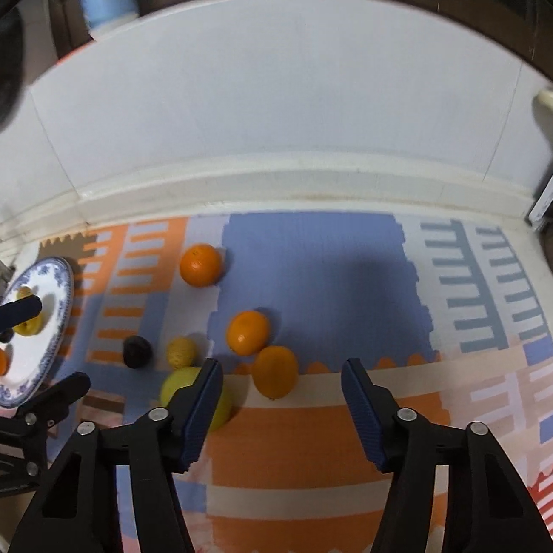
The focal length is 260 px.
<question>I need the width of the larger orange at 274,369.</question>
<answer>~32 millimeters.</answer>
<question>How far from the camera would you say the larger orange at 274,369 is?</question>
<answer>~167 millimeters.</answer>
